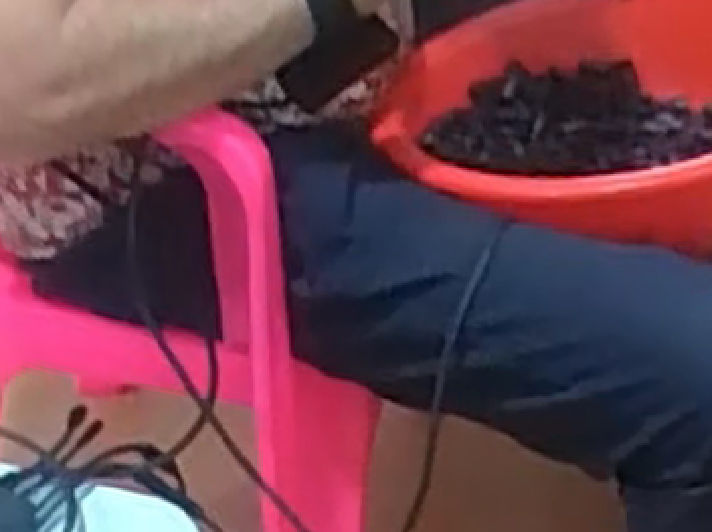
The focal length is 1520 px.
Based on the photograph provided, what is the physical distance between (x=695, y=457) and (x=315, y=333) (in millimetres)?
246

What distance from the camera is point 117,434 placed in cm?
102.2

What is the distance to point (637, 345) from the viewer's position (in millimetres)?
798

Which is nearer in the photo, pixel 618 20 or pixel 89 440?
pixel 89 440

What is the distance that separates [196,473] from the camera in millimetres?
1004

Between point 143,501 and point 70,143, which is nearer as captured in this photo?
point 70,143

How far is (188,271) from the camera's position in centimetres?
94.1

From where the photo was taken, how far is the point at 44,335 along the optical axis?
103.5 cm

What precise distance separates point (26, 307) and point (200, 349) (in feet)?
0.488

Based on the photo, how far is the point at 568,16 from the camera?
1.151 m

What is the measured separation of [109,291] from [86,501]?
133mm

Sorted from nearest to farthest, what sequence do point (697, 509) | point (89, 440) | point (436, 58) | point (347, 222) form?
point (697, 509)
point (347, 222)
point (89, 440)
point (436, 58)

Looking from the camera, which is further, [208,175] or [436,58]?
[436,58]

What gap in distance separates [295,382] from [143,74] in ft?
0.796

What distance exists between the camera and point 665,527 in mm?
841

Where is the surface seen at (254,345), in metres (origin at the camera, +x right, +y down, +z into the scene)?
(-0.063, 0.049, 0.950)

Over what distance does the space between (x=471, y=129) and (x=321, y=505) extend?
0.284m

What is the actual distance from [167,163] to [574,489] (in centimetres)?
45.0

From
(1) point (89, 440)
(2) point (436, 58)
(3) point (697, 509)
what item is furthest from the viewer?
(2) point (436, 58)

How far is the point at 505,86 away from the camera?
3.688 ft

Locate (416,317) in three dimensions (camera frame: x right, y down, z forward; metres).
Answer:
(0.034, 0.029, 0.862)

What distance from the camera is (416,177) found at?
951 millimetres

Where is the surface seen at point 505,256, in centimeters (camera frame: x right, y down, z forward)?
(8.5, -0.6, 86.1)
